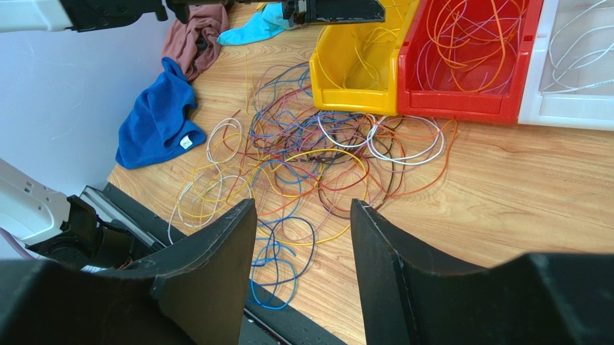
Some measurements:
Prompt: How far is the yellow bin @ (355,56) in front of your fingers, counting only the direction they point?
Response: approximately 35.2cm

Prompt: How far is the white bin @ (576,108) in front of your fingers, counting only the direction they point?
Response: approximately 12.9cm

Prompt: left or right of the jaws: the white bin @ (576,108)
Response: right

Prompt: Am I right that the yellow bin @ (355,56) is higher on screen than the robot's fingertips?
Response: yes

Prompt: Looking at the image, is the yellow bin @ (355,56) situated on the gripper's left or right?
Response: right

